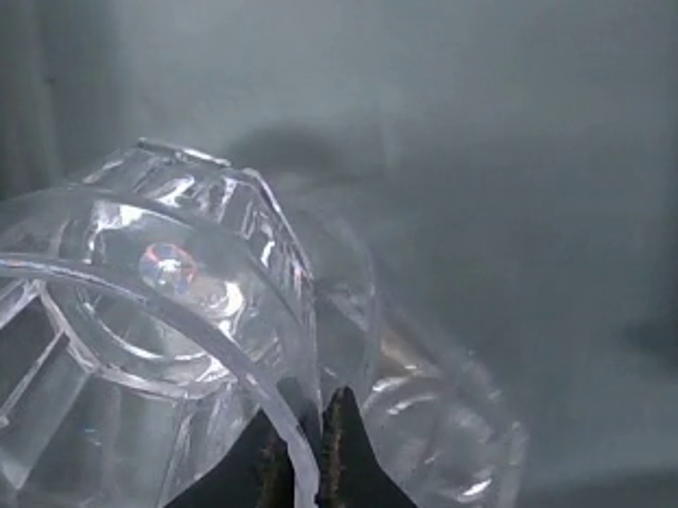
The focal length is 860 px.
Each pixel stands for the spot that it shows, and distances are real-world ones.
A straight line from the spot at (376, 232) to the spot at (312, 434) would be 6.5 inches long.
The spot at (90, 323) is at a depth of 7.1 inches.
In this image, the depth of the spot at (171, 125) is roughly 11.2 inches.
Relative to the camera, the spot at (88, 114) sits at a depth of 11.2 inches.
Between the spot at (424, 308) and the spot at (312, 434), the one that lies farther from the camera is the spot at (424, 308).
Comparing how far the spot at (376, 232) and the spot at (127, 439) are from the camera, the farther is the spot at (376, 232).
The direct distance between the spot at (127, 439) and the spot at (424, 308) works out to 4.9 inches.
The actual distance between the spot at (90, 323) and the spot at (88, 114) is close to 5.0 inches.
